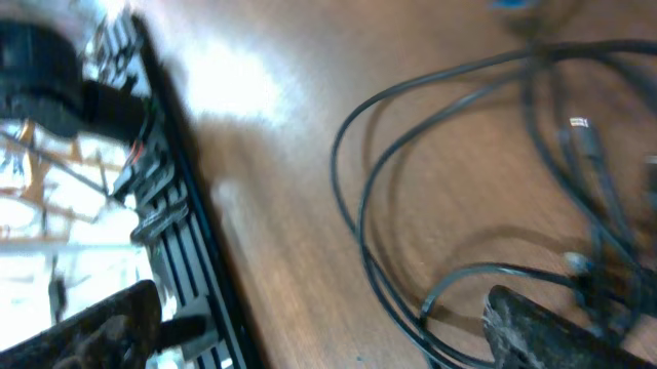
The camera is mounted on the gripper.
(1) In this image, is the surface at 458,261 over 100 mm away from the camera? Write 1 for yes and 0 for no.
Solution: 1
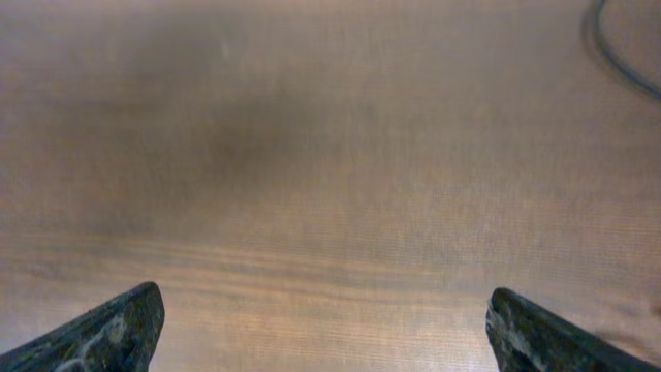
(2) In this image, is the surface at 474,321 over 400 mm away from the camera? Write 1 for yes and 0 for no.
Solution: 0
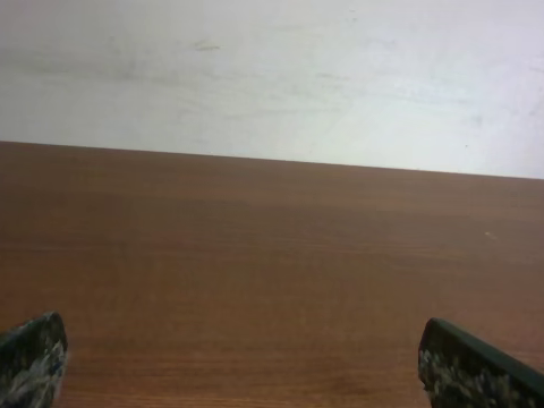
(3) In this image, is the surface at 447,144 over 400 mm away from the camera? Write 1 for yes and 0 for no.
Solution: 1
